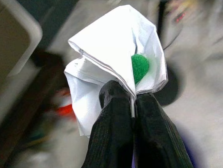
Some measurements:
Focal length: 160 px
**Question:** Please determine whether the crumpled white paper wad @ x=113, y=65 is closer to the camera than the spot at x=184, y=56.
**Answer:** Yep

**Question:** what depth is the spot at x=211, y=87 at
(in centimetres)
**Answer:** 83.9 cm

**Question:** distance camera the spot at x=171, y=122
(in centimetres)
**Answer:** 6.4 cm

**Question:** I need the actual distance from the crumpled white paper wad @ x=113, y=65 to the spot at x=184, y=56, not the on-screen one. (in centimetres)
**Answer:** 94.4 cm

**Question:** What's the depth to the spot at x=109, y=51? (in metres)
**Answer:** 0.088 m

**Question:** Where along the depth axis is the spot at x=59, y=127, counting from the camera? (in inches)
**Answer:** 34.3 in

